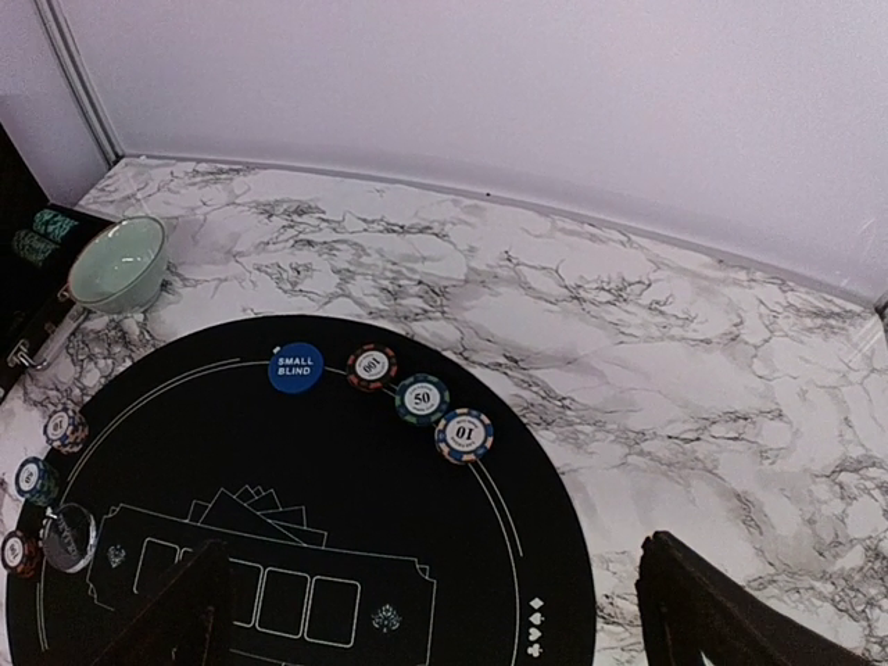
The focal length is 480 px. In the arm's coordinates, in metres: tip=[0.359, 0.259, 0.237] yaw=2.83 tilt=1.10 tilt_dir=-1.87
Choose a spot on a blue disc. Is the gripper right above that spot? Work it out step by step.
Blue disc: at (297, 366)
Spot straight below the gripper: (450, 618)
Offset right in the image: about -0.121 m
Offset up in the image: about 0.197 m
Image right, in the arm's axes = (cos(yaw), sin(yaw)) = (cos(2.83), sin(2.83)) = (-0.952, 0.307)
Image up, in the arm's axes = (-sin(yaw), cos(yaw)) = (-0.307, -0.952)
Move = offset right * image right + offset up * image up = -0.121 * (-0.952, 0.307) + 0.197 * (-0.307, -0.952) = (0.055, -0.225) m
Goal = tip + move = (0.359, 0.259) + (0.055, -0.225) = (0.414, 0.034) m
Distance to move = sqrt(0.055^2 + (-0.225)^2) = 0.232 m
Lined up (within 0.02 m)? 0.232 >= 0.02, so no
